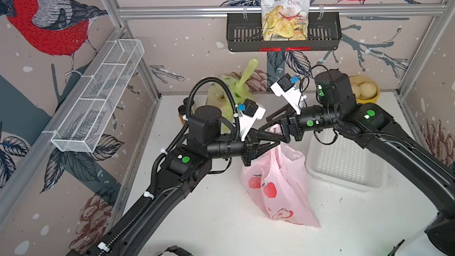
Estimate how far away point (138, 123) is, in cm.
114.3
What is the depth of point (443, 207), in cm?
44.1
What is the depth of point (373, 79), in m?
1.233
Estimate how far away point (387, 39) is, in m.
1.105
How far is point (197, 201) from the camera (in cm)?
89.6
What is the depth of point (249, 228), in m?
0.852
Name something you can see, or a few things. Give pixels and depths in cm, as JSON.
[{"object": "Chuba cassava chips bag", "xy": [284, 13], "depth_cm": 86.6}]
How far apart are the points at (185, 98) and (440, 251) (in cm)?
95.3
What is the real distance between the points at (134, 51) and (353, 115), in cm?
75.1
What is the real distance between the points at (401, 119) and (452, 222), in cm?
78.7
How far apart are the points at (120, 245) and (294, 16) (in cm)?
78.5
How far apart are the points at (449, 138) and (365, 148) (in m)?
0.657
